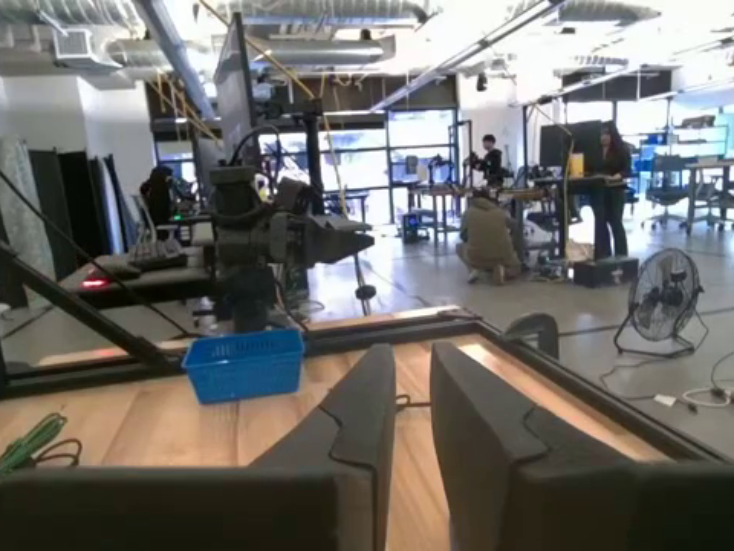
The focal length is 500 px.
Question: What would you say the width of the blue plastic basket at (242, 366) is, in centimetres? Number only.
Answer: 13.8

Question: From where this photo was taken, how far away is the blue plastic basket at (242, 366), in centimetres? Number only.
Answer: 61.5

